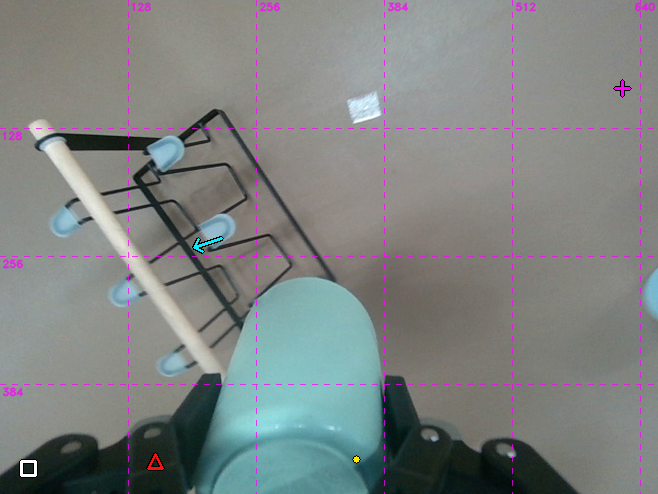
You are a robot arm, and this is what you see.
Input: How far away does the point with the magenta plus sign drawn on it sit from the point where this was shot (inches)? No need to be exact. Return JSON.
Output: {"result_in": 14}
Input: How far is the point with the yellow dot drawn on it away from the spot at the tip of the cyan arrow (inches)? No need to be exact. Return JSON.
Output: {"result_in": 16}
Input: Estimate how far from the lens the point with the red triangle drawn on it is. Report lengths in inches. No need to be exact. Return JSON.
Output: {"result_in": 4}
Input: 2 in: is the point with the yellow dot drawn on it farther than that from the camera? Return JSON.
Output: {"result": true}
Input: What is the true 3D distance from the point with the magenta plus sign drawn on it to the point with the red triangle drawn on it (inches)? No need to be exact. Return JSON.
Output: {"result_in": 18}
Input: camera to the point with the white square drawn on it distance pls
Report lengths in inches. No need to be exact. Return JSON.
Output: {"result_in": 4}
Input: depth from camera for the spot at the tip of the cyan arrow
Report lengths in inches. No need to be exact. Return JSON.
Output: {"result_in": 18}
